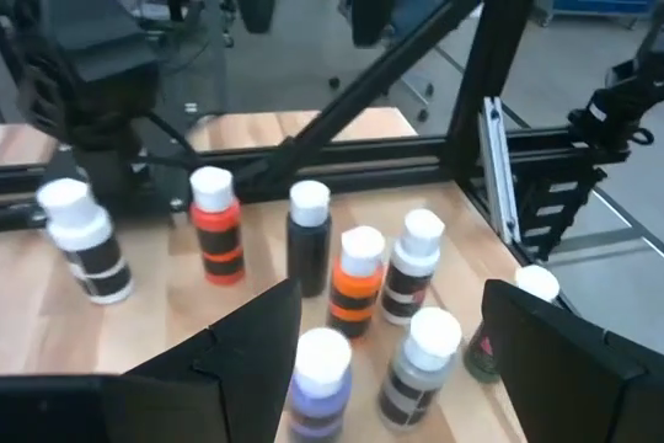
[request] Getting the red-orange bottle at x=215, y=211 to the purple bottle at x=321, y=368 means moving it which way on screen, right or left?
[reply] right
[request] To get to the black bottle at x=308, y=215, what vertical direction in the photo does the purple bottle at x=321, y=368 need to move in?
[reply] up
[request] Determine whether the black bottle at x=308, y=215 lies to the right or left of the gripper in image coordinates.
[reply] left
